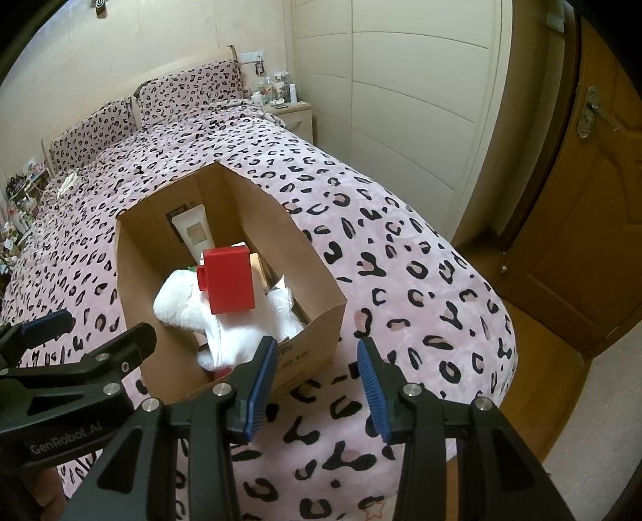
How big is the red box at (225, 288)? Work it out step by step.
True size ≈ 5.2 cm
Edge pixels: (221, 247), (228, 312)
Size in pixels = √((228 − 221)² + (312 − 247)²) = 65 px
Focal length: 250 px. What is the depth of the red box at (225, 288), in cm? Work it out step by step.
Depth = focal length × true size ÷ size in pixels = 250 × 5.2 ÷ 65 = 20.0 cm
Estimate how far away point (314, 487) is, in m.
0.184
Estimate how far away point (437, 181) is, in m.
0.877
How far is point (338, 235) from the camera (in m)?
0.396
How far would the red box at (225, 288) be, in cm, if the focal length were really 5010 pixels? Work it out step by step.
Depth = focal length × true size ÷ size in pixels = 5010 × 5.2 ÷ 65 = 400.8 cm
